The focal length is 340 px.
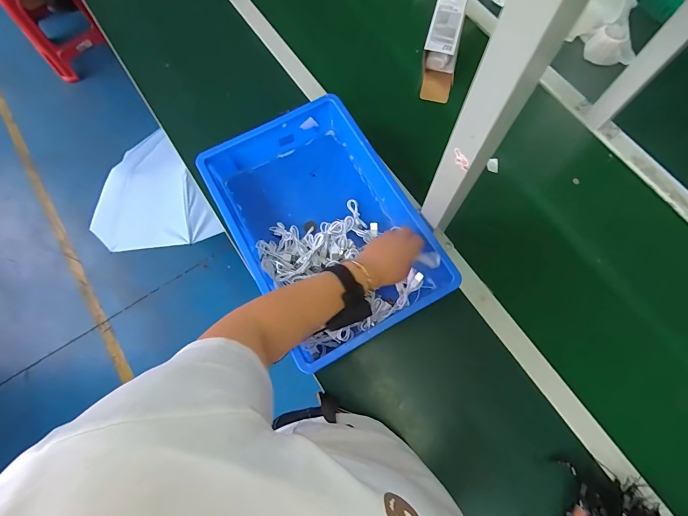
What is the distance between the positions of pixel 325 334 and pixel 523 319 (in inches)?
19.45

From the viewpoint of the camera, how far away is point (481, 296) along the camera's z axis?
0.611 meters

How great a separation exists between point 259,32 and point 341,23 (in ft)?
0.953

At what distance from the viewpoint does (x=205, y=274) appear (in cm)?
152.3

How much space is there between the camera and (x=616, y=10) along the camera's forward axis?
712 mm

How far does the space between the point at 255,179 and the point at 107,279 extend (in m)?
1.221

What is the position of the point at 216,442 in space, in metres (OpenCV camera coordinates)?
(-0.068, 0.098, 0.182)

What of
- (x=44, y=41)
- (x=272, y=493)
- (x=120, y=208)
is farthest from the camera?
(x=44, y=41)

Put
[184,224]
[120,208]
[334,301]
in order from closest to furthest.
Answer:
[334,301] → [184,224] → [120,208]

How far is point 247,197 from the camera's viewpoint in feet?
2.278

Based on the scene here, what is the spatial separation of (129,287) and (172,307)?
0.196 metres

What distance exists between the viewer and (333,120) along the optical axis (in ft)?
2.330

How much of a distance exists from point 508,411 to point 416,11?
102.5cm

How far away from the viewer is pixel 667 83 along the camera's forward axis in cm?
79.0

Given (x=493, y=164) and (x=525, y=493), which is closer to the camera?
(x=525, y=493)

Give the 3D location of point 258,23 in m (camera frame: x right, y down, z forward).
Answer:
(-0.215, -0.594, 0.881)

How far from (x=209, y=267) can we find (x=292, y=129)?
100.8 cm

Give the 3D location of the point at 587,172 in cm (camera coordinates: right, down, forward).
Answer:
(49.7, -17.3, 68.9)

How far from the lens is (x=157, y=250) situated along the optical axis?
1491 millimetres

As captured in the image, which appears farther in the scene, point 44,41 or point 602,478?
point 44,41

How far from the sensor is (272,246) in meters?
0.625

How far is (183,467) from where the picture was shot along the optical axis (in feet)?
0.530

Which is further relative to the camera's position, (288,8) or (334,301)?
(288,8)
